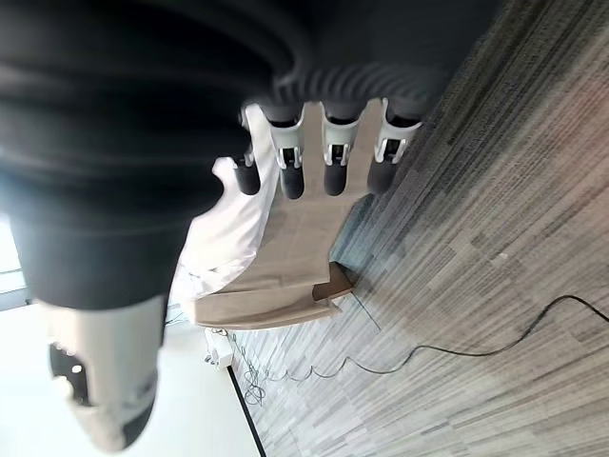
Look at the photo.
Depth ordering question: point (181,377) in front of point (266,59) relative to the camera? no
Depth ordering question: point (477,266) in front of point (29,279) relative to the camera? no
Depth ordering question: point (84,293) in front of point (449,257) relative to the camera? yes
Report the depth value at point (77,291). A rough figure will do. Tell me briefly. Estimated at 64 mm.
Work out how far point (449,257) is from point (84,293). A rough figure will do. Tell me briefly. Looks like 772 mm.
